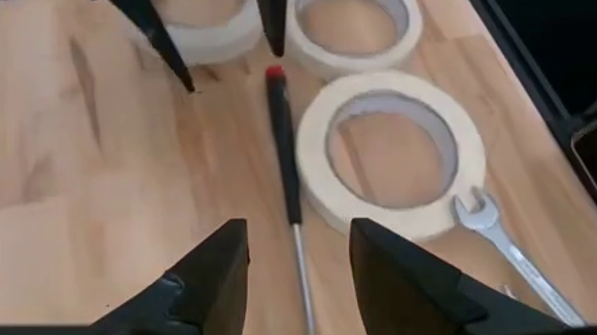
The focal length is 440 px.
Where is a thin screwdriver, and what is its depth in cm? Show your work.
Pixel: (290, 189)
Endpoints: (273, 66), (311, 334)
Span in the image = sqrt((311 - 273)^2 + (334 - 66)^2) = 271 px
True span ≈ 17.2 cm
Distance = focal length * true span / span in the image = 440 * 17.2 / 271 = 27.9 cm
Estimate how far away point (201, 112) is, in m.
0.291
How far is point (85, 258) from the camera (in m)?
0.247
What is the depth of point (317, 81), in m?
0.304
